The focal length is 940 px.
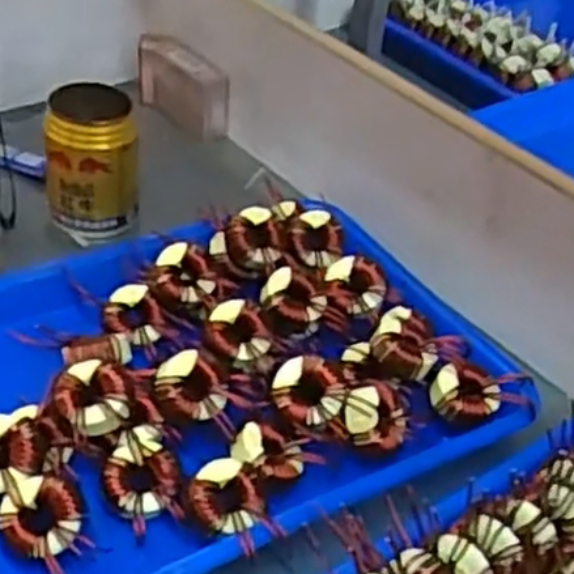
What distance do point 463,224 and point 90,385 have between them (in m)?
0.27

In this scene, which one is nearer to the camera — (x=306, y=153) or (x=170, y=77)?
(x=306, y=153)

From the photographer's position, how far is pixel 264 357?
1.790ft

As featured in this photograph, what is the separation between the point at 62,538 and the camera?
0.44 meters

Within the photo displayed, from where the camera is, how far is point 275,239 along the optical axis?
0.62m

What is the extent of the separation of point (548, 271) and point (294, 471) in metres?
0.21

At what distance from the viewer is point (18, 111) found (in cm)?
82.8

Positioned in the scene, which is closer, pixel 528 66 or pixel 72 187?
pixel 72 187

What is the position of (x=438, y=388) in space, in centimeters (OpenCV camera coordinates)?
(8.8, 5.9, 54.0)

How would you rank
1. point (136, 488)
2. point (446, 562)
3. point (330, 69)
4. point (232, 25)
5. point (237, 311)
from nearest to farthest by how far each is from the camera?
point (446, 562), point (136, 488), point (237, 311), point (330, 69), point (232, 25)

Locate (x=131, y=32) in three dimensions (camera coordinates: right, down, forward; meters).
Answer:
(-0.135, -0.221, 0.823)

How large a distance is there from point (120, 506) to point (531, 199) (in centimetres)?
30.0

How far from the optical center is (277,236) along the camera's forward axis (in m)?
0.62

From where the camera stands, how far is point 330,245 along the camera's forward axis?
2.097 feet

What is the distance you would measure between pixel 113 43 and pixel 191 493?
500 millimetres

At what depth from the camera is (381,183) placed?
65.3cm

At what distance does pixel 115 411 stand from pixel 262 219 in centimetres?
18.7

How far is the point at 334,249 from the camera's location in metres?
0.64

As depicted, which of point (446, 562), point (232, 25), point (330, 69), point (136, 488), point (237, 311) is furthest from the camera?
point (232, 25)

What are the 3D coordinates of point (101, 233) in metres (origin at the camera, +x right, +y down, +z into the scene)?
(-0.136, -0.039, 0.689)

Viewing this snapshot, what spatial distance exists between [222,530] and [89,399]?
0.329 feet

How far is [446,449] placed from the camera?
0.51 m

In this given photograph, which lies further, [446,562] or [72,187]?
[72,187]
